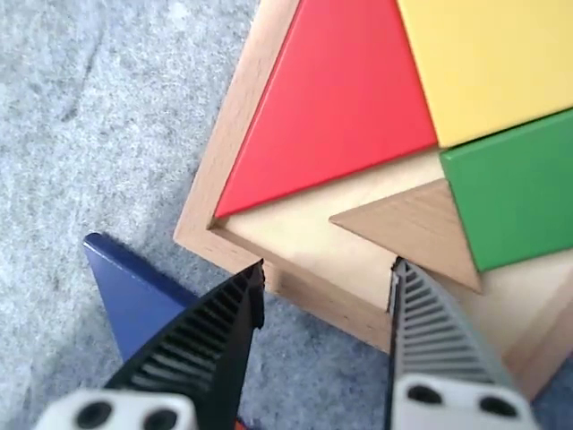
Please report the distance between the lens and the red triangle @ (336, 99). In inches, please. 4.4 in.
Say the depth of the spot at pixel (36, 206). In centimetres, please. 15.1 cm.
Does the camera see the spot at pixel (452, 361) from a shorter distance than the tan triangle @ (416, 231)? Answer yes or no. Yes.
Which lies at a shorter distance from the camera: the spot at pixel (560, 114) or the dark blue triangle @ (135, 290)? The spot at pixel (560, 114).
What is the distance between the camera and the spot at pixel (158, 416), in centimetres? 7.1 cm.
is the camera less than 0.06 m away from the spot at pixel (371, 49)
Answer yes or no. No.
